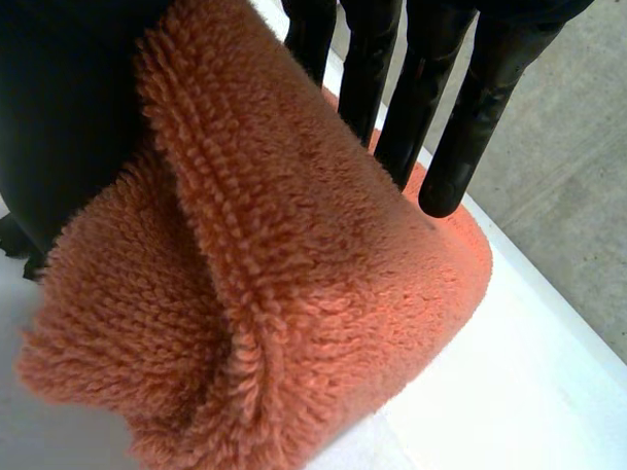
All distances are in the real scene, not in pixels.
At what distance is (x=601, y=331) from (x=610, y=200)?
0.18m

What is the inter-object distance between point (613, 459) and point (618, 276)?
380 mm

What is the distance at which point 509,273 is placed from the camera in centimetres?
43.4

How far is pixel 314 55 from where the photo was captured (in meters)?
0.14

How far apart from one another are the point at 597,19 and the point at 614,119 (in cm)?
14.9

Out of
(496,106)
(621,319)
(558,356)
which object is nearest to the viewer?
(496,106)

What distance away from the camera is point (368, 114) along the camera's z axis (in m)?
0.14

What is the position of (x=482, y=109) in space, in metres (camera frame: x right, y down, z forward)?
(0.046, -0.035, 0.112)

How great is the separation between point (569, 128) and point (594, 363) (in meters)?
0.35

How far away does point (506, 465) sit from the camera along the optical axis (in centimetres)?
17.1

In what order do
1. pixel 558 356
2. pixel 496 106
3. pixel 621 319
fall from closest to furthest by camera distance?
pixel 496 106, pixel 558 356, pixel 621 319

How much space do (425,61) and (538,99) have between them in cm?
60.6

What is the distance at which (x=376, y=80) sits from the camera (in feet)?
0.43

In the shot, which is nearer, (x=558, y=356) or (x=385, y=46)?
(x=385, y=46)

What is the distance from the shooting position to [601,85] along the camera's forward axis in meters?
0.57

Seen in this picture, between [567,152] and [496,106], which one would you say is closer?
[496,106]

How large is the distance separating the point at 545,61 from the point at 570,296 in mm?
351

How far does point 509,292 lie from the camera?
1.222ft

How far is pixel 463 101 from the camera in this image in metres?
0.11

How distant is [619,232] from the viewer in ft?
1.79

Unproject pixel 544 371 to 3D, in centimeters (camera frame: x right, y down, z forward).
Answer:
(15.7, 9.4, 27.9)

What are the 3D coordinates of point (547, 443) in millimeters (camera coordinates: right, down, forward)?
(118, 106, 207)
